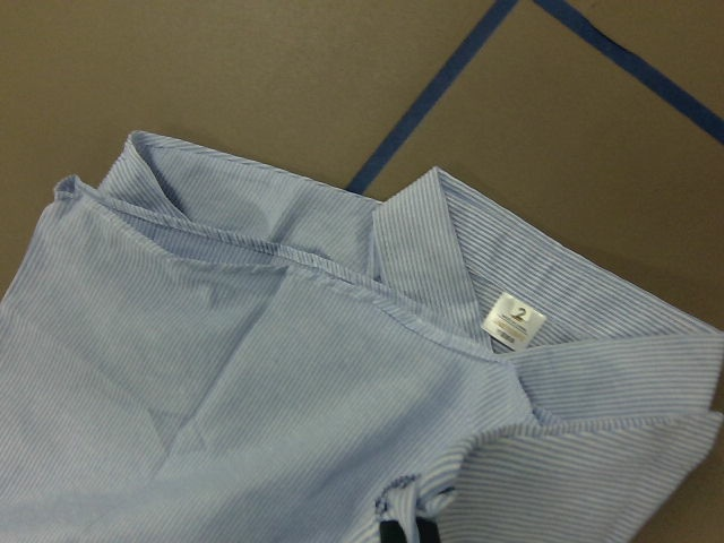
1. How far from the surface at (2,113) is the surface at (464,194)? No need to be exact.
294mm
2. How far from the surface at (444,95) is the surface at (18,83)? No need to be exact.
267mm
3. How far from the surface at (579,220) is the surface at (474,59)? No need to be exact.
105mm
4. Tell me which of the surface at (579,220) and the surface at (18,83) is more distant from the lens.
the surface at (18,83)
5. Report the depth value at the surface at (464,194). No need to be exact.
286mm
6. What is the distance between the camera and the surface at (207,434)? No need to be exact.
308mm
7. What's the depth to the surface at (444,95)? No need to be exact.
290mm
8. What's the z-distance of the surface at (2,113) from the camera? No need to be exact.
331mm
